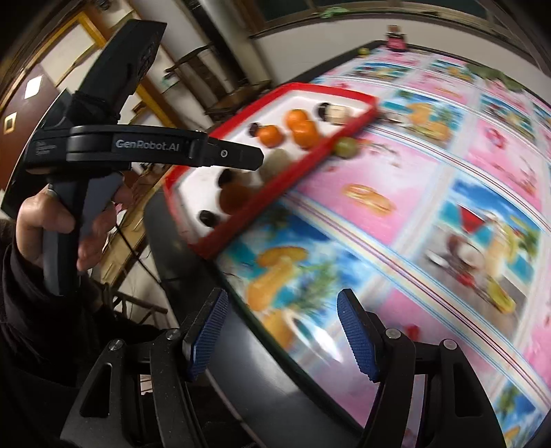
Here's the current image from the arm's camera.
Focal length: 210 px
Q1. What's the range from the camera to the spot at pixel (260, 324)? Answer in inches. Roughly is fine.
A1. about 7in

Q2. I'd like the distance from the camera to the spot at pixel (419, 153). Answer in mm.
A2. about 187mm

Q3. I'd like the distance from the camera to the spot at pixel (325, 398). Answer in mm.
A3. about 120mm

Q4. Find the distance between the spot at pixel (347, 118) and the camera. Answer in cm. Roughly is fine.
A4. about 24cm

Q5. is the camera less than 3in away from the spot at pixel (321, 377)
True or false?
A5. false

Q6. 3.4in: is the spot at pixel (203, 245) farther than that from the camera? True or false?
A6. true

